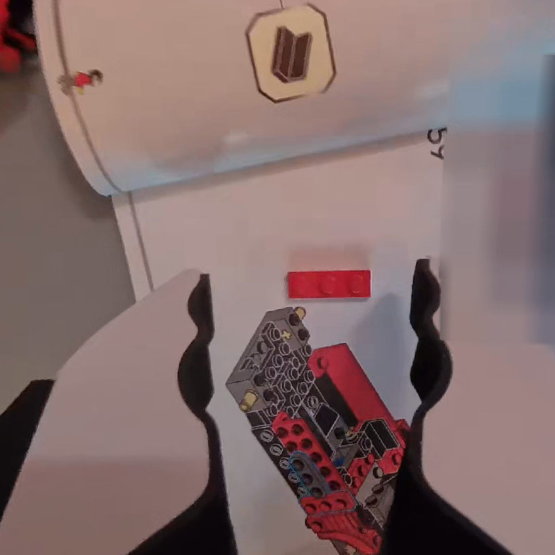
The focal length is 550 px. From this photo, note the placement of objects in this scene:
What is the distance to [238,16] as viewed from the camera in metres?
0.141

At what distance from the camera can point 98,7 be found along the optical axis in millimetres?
148

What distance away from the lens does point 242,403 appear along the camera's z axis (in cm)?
16.8

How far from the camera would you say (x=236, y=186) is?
0.544 ft

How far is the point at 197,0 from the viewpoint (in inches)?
5.65

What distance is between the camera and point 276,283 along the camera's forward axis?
0.165 m
